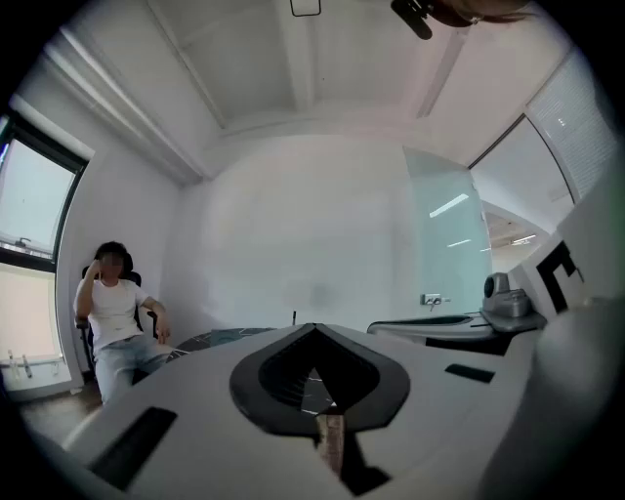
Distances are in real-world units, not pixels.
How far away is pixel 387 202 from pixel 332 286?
2.579ft

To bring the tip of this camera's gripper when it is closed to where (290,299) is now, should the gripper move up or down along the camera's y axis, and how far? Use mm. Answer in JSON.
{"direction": "down", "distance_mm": 222}

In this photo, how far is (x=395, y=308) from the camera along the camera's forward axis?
0.940m

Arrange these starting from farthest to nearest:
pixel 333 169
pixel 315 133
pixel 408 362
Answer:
1. pixel 315 133
2. pixel 333 169
3. pixel 408 362

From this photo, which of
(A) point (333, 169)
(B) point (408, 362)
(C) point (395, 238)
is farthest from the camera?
(A) point (333, 169)

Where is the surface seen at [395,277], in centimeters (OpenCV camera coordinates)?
(59.8, 18.9, 97.6)

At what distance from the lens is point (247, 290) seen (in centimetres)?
103.9

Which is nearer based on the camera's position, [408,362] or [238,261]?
[408,362]

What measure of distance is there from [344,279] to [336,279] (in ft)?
0.179

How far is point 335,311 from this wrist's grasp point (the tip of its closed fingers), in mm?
941

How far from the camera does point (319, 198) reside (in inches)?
44.08

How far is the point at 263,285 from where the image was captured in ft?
3.404

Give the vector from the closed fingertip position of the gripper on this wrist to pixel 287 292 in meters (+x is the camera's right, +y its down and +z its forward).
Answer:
(-0.157, 0.185, 0.728)

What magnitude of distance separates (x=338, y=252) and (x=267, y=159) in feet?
3.619

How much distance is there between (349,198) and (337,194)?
9.8 cm

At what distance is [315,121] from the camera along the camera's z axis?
132.5 cm

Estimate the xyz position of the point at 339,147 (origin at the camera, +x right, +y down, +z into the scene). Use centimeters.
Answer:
(24.5, -97.2, 120.1)

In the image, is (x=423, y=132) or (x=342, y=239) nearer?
(x=342, y=239)

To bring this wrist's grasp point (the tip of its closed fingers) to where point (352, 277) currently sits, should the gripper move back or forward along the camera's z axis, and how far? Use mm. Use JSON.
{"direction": "forward", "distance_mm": 891}

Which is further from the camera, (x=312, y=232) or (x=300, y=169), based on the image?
(x=300, y=169)

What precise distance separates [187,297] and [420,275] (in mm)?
1950

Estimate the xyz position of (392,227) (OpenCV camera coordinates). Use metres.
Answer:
(0.602, -0.189, 1.039)

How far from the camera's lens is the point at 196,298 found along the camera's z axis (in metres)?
1.057

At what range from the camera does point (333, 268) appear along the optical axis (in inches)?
40.22

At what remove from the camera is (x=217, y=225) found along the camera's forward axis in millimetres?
1158

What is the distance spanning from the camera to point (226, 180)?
4.078 ft

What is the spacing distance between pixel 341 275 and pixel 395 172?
40.45 inches
